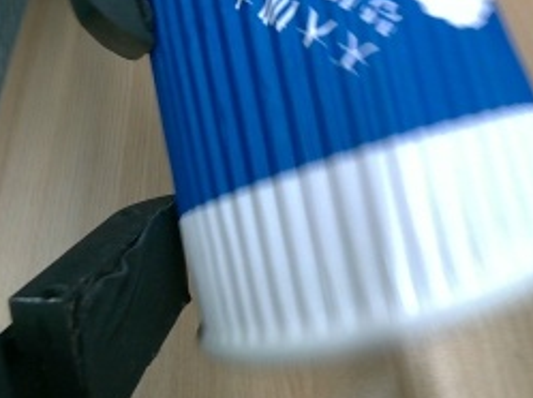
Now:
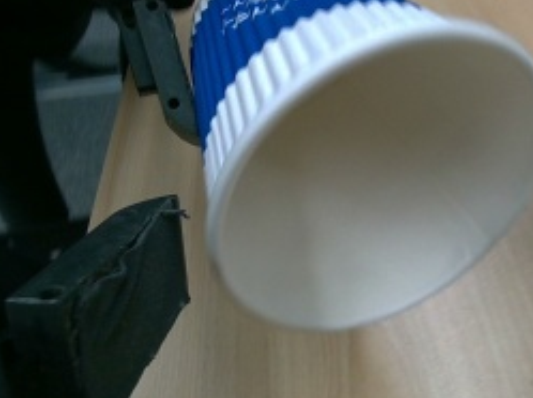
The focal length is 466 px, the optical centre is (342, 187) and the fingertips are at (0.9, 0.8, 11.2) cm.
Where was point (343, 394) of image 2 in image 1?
[303, 362]
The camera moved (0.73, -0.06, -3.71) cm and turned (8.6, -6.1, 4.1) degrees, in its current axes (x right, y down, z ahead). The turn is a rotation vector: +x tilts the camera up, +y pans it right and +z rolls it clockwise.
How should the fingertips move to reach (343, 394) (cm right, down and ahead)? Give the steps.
In image 1: (303, 362)
Lens distortion: small
Corrected for the turn = (303, 362) rotated by (-8.6, 6.1, -4.1) degrees = (368, 448)
Disparity in y = 448 - 394 = 54 px
Pixels from centre = 448 - 187 = 261 px
Depth = (focal length * move down - pixels from centre * move ahead) / disparity = (466 * (-0.06) - 261 * (-3.71)) / 54 = (-27.96 - (-968.31)) / 54 = 940.35 / 54 = 17.4 cm
Right of the camera = (x - centre x) * depth / focal length = (343 - 342) * 17.4 / 466 = 0.0 cm
Down from the camera = (y - centre y) * depth / focal length = (394 - 187) * 17.4 / 466 = 7.7 cm
From the fingertips = (right, down, depth) - fingertips = (0.0, 7.7, 17.4) - (0.9, 0.8, 11.2) = (-0.9, 6.9, 6.2) cm
Between the fingers? no
